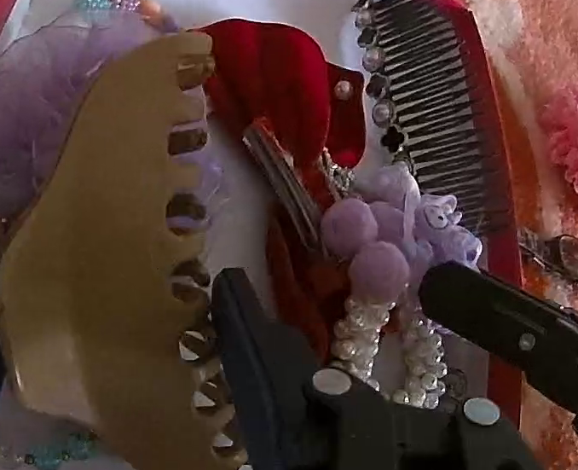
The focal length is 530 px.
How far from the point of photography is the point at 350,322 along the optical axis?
15.5 cm

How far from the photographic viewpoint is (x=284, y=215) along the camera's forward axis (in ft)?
0.56

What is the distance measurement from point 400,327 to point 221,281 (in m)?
0.10

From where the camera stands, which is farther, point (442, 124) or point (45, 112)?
point (442, 124)

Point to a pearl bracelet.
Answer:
(365, 326)

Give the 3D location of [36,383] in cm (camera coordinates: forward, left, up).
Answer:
(9.5, 4.9, -3.2)

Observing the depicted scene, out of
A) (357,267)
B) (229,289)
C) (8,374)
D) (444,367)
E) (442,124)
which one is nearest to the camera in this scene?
(8,374)

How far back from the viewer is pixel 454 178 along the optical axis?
0.21 meters

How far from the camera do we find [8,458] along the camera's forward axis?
0.367ft

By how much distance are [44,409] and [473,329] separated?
11.7cm

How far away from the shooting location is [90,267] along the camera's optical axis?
101 millimetres

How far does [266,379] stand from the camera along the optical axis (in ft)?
0.29

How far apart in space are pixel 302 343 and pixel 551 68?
1.119 ft

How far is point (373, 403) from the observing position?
0.277ft

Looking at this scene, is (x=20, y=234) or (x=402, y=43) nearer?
(x=20, y=234)

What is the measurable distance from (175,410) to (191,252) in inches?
1.46

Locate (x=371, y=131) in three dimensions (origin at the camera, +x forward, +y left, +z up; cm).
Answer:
(21.4, -3.5, 4.1)

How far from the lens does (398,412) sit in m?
0.09
